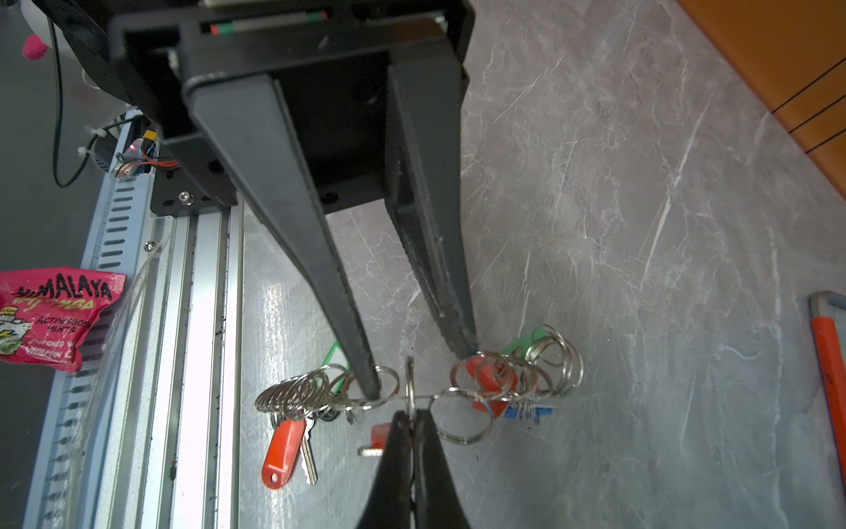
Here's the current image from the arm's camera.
The side-to-side move that centers the gripper on the orange-tagged key at pixel (277, 469) is 9.4 centimetres left.
From the viewpoint of this photo, the orange-tagged key at pixel (277, 469) is 21.2 centimetres away.
